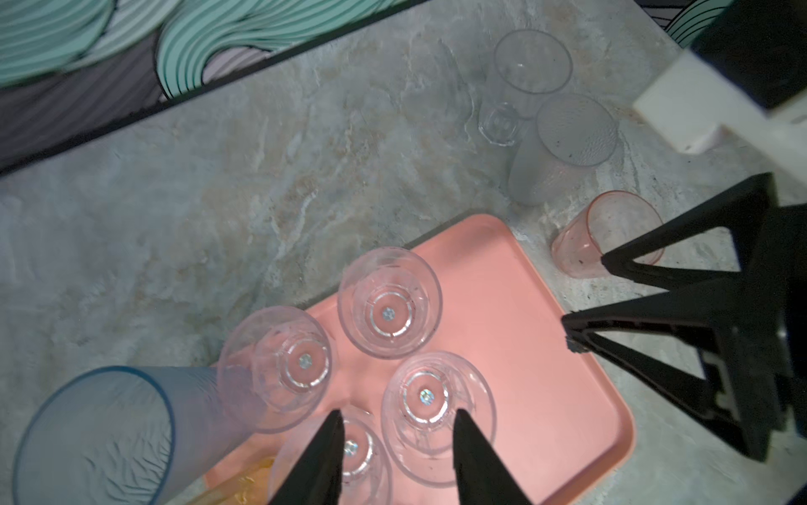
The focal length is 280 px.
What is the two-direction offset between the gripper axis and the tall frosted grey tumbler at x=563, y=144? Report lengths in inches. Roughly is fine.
6 inches right, then 2 inches up
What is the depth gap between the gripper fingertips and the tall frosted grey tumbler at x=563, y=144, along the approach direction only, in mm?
Around 218 millimeters
